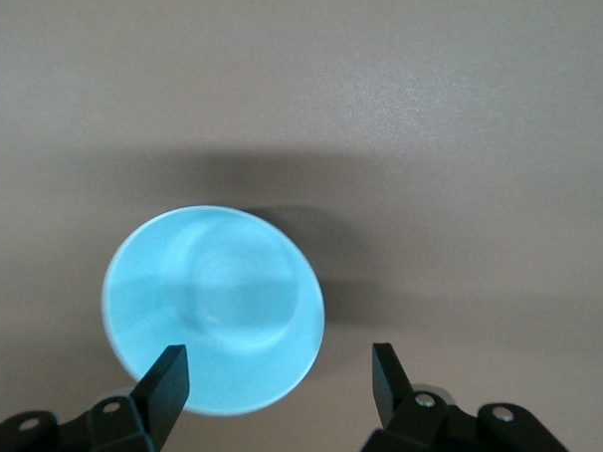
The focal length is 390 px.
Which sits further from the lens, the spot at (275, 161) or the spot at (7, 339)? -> spot at (7, 339)
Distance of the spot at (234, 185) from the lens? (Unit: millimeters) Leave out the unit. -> 243
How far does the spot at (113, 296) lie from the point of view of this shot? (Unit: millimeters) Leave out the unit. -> 215
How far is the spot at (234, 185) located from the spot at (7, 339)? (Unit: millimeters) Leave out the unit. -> 203
